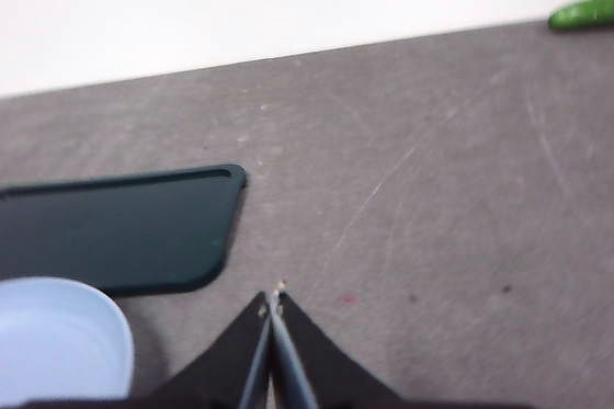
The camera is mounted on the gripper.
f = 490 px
Prompt: If I want the fingers aimed exactly at the plate seen at (12, 342), how do I shift them without going forward? I need it in millimetres.
Response: left: 169, then down: 126

Prompt: Along the approach direction, how far is the black tray seen at (100, 227) past the fingertips? I need it in millimetres. Just the number.
Response: 274

Prompt: How far ahead along the tool axis is the plate seen at (12, 342) from the TCP? I need it in millimetres. Just the number.
Response: 166

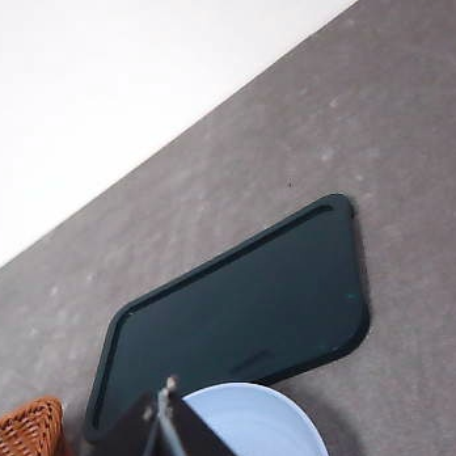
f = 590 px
Prompt: If I want the fingers aimed exactly at the plate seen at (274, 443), how do I shift them without going forward? I need it in millimetres.
Response: right: 72, then down: 152

Prompt: Along the approach direction, how far is the plate past the fingertips? I need it in millimetres. Just the number.
Response: 208

